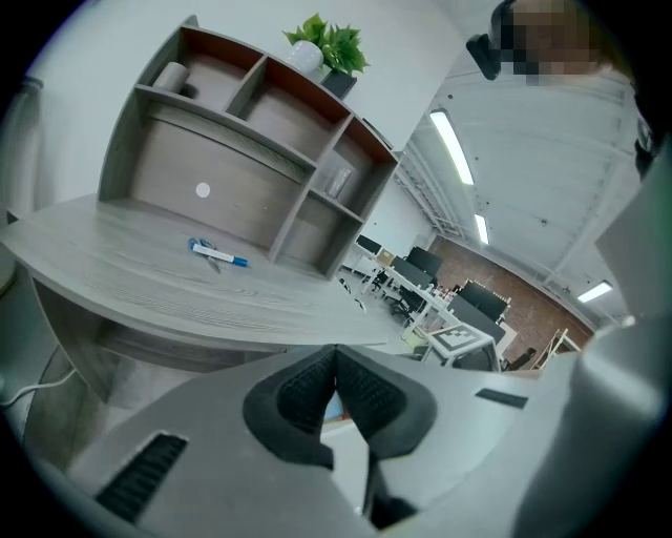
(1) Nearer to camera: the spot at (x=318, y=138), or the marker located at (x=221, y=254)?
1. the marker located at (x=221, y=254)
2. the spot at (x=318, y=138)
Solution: 1.
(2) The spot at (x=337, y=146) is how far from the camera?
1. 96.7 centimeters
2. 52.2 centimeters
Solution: 2.
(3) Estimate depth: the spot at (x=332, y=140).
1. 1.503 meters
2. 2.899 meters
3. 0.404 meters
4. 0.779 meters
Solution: 3.
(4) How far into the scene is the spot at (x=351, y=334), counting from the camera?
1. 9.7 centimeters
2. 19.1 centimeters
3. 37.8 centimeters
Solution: 3.
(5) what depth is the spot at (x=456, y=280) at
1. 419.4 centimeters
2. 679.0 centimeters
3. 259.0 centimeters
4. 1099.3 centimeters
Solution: 1.
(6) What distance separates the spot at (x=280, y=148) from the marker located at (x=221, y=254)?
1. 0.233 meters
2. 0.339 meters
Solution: 2.
